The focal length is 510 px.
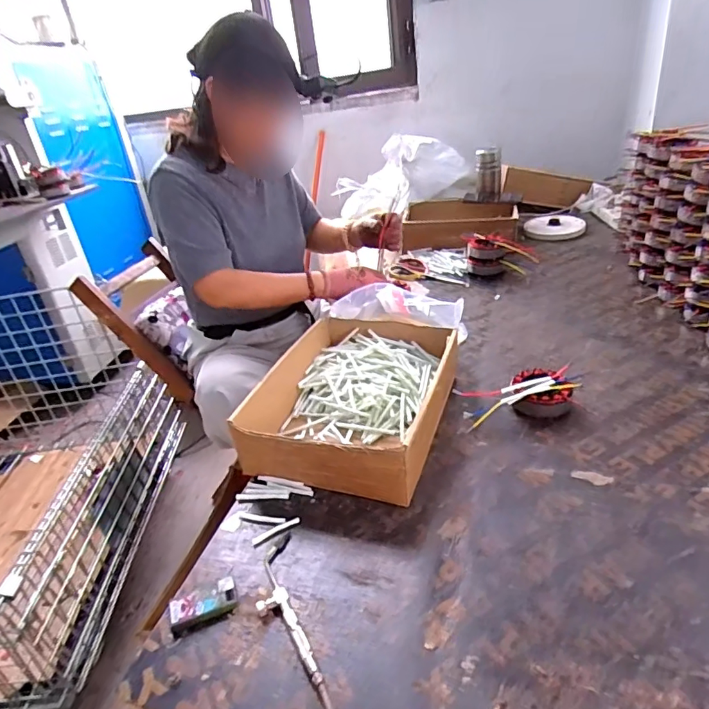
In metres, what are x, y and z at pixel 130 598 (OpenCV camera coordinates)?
(-0.542, 0.590, 1.223)

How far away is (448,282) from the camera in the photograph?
46.70 inches

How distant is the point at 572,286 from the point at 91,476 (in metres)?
1.13

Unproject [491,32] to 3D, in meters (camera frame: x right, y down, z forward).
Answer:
(0.476, -1.118, 1.754)

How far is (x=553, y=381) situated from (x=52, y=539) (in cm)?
90.0

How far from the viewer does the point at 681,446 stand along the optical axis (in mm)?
649

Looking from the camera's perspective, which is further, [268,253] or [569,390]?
[268,253]

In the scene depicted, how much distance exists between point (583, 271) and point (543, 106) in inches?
37.83

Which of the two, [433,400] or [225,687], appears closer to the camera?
[225,687]

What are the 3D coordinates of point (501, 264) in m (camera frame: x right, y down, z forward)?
(0.344, -0.209, 1.180)

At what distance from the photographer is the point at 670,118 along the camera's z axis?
1.37m

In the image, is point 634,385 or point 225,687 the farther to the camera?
point 634,385

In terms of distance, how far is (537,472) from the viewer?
634 millimetres

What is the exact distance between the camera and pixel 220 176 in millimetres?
1008

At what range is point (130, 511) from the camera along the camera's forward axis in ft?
3.95

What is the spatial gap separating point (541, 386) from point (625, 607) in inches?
12.59

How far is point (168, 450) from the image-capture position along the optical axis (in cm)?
143.8

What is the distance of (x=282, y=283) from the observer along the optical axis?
100.0 cm

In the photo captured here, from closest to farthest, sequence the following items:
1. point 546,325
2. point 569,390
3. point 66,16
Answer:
point 569,390
point 546,325
point 66,16

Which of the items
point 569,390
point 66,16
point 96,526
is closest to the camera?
point 569,390

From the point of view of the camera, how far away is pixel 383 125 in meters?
1.93

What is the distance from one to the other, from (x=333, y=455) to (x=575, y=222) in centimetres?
109.8

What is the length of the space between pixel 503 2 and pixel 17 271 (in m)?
1.86
